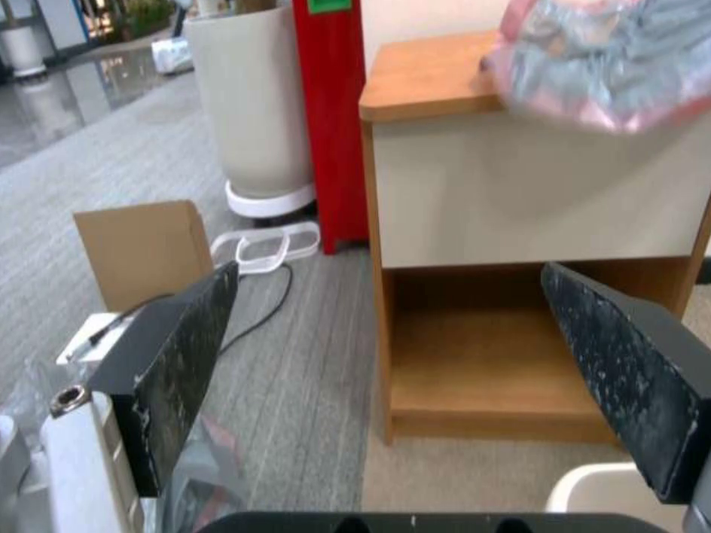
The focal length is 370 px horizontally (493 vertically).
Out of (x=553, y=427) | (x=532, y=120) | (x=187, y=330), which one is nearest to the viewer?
(x=187, y=330)

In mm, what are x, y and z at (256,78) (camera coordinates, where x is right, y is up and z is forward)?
(-261, 372, 969)

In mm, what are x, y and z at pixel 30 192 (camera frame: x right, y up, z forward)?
(-1571, 269, 1767)

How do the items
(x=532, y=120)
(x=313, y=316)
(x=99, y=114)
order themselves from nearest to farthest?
(x=532, y=120) → (x=313, y=316) → (x=99, y=114)

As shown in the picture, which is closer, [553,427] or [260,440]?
[553,427]

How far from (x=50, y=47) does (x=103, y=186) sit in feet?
14.453

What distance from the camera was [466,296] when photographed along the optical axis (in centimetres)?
75.7

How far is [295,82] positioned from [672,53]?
2.799 ft

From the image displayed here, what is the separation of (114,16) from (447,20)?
248.13 inches

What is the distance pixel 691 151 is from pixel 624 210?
0.069 meters

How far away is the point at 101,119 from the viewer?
2.658 metres

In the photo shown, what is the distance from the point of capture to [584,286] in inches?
4.09

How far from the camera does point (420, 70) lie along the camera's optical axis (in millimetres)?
486

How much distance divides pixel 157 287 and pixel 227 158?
1.130ft

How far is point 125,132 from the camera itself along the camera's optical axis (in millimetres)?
2349

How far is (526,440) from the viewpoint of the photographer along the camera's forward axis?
596 millimetres

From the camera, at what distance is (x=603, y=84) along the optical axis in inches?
13.60

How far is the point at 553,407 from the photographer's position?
566 millimetres

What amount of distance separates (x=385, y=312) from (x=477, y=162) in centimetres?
20.3

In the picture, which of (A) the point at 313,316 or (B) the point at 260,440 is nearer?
(B) the point at 260,440

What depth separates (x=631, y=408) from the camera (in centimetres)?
8.6

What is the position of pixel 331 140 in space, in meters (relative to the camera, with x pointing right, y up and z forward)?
(-0.060, 0.241, 0.938)

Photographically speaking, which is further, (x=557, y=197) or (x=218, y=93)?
(x=218, y=93)
